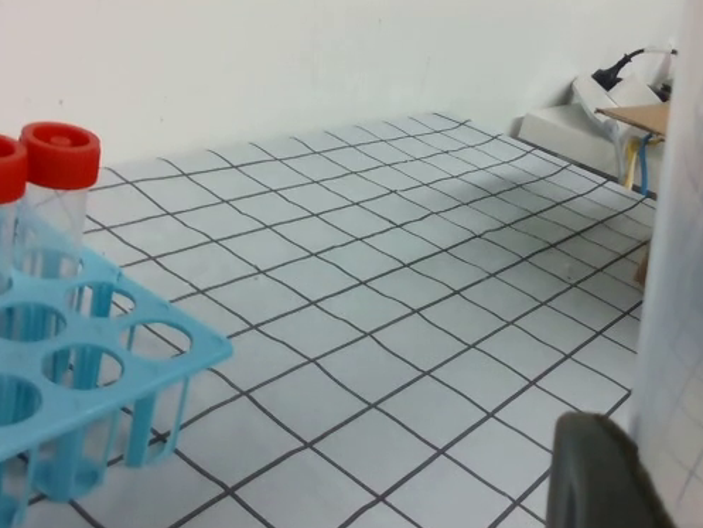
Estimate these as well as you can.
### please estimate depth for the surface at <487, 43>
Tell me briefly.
915 mm or so.

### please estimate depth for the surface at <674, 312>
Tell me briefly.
113 mm or so.

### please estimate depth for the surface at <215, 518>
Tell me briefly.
317 mm or so.

